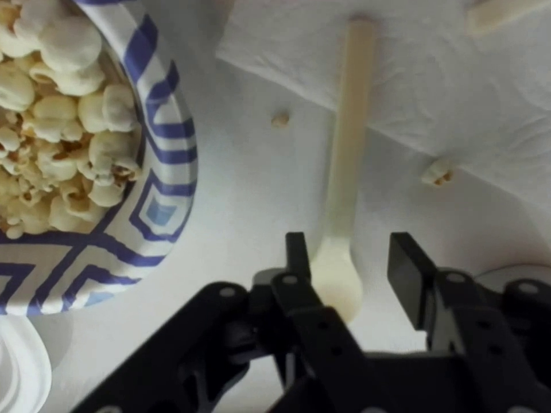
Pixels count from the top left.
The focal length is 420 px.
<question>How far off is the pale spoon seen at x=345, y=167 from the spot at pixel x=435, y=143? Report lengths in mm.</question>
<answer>roughly 35 millimeters</answer>
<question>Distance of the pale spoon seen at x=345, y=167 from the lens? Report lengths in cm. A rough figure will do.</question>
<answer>17 centimeters from the camera.</answer>
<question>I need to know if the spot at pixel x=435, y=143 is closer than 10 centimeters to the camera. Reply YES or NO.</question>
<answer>NO</answer>
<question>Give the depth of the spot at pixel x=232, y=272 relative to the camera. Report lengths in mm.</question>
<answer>204 millimeters or so.</answer>
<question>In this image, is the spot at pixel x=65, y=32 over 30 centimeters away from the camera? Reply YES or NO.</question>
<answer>NO</answer>
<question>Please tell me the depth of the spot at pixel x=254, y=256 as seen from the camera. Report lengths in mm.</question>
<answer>It's 198 millimeters away.</answer>
